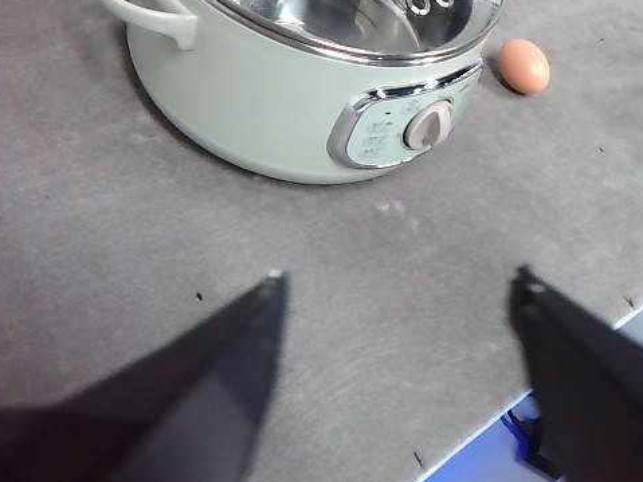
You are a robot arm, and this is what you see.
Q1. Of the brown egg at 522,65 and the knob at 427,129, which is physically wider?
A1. the brown egg

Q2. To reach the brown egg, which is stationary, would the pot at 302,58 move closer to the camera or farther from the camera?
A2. farther

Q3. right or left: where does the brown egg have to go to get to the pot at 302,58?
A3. left

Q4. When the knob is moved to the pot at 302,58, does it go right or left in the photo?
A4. left

